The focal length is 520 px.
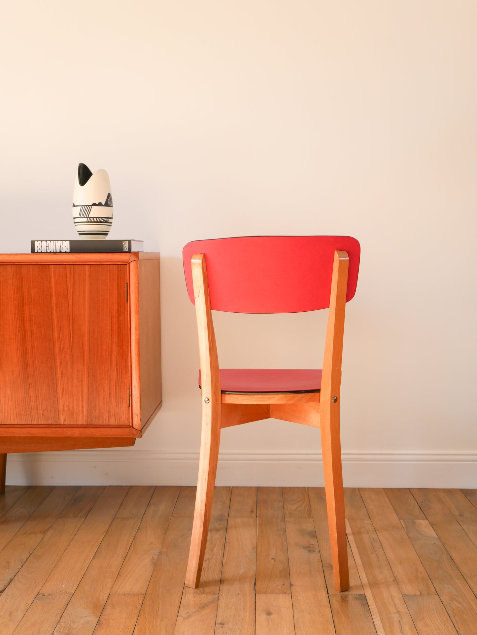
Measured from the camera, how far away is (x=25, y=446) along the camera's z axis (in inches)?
67.2

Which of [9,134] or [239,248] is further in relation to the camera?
[9,134]

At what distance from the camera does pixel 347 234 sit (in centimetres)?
193

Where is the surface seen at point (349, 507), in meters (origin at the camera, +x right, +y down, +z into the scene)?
(0.39, 0.67, 1.82)

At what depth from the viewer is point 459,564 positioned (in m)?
1.46

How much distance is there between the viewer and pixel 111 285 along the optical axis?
1.58 metres

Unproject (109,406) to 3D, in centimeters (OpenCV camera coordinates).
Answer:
(-40, 28, 161)

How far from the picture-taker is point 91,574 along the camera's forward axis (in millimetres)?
1422

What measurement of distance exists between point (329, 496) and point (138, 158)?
53.1 inches

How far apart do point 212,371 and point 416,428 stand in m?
1.05

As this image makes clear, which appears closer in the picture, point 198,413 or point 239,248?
point 239,248

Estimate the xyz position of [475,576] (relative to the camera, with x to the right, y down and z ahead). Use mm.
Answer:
(638, 699, 1400)

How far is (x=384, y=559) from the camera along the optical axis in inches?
58.6

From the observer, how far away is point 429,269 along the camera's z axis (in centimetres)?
193

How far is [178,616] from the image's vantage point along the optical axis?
4.09 feet

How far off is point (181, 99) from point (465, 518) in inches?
69.5

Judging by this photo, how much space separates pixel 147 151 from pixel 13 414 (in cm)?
103

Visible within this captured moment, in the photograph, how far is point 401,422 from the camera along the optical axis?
200cm

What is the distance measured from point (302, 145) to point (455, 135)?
55 centimetres

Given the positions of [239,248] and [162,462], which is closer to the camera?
[239,248]

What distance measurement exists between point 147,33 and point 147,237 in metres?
0.72
